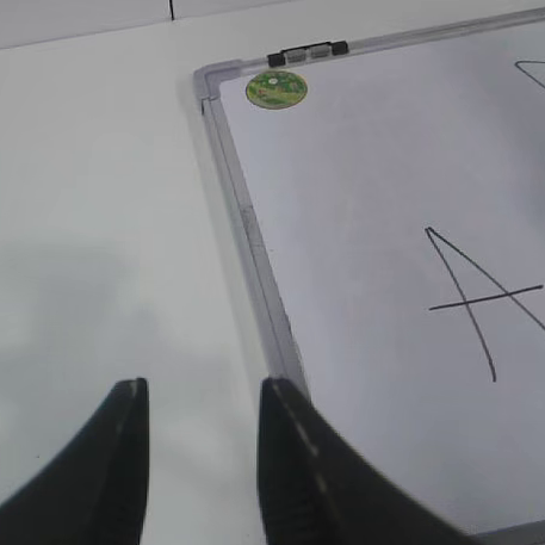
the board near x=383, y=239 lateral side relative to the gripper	Right
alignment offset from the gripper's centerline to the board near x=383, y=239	13.9 cm right and 6.3 cm down
